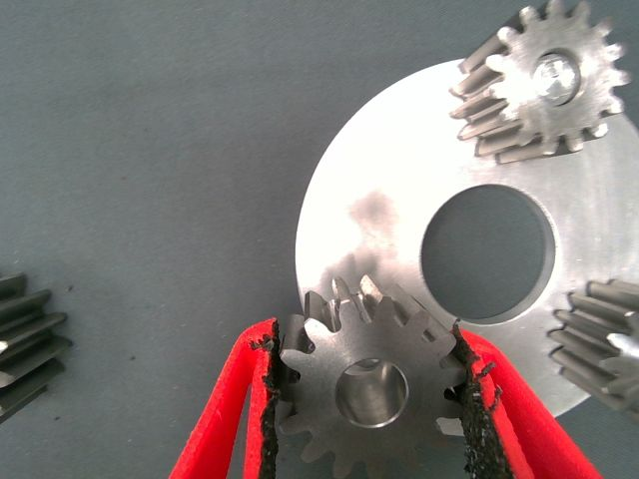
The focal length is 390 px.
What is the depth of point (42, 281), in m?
0.144
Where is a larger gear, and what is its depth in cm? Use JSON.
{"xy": [369, 353], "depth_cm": 8.3}
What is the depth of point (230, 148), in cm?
14.3
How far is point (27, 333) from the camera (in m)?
0.127
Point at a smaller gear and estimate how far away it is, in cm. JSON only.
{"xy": [597, 354], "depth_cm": 13.2}
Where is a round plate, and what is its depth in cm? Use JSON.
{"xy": [397, 162], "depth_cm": 14.2}
